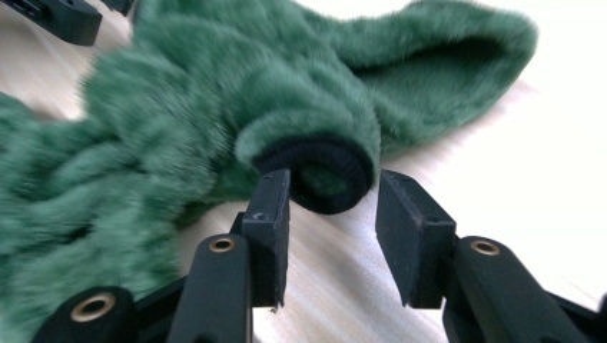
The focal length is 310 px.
The point at <518, 219> vs the point at <370, 173>: is the first one nearer the camera?
A: No
B: Yes
A
What distance is the point at <302, 257> from the camera at?
A: 0.22 m
B: 0.14 m
B
the depth at the point at <122, 197>?
A: 0.12 m
B: 0.05 m
A
Can you tell how far the point at <141, 146> is from the camera?
A: 0.11 m
B: 0.25 m
C: 0.05 m
A
is the point at <110, 107> closer than 0.2 m to the camera
A: Yes
B: No
A
camera to the point at <329, 207> distance pls
A: 0.12 m
B: 0.24 m
C: 0.49 m
D: 0.06 m
A
